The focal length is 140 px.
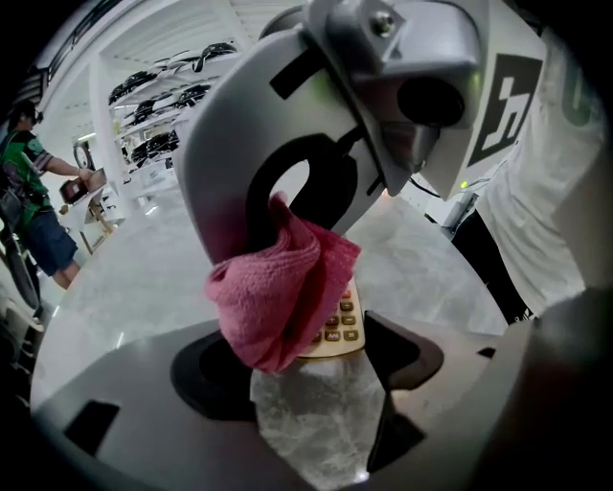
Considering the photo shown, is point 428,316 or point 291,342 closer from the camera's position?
point 291,342

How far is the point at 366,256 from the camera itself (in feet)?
0.57

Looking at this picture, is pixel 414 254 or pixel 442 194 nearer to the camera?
pixel 442 194

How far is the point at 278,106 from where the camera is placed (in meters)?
0.04

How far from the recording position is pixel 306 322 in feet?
0.25

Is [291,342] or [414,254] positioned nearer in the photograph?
[291,342]

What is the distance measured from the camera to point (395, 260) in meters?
0.17

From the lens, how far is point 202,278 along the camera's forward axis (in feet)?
0.41

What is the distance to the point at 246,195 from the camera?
55 mm

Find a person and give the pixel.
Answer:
[38, 212]

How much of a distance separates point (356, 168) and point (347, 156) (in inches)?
0.49

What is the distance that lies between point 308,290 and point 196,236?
7.17 inches

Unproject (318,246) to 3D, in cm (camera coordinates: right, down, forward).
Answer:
(0.4, 0.3, 7.5)

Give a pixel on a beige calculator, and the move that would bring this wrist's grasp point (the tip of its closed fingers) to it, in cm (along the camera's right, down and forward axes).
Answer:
(337, 321), offset (1.1, 0.4, -1.6)

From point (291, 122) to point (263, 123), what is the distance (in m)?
0.01

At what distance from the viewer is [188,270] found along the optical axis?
0.13m

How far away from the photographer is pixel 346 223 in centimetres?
10.7

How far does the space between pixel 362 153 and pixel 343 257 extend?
5.9 centimetres

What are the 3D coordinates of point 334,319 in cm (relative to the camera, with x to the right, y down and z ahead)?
(1.7, 5.6, 9.5)
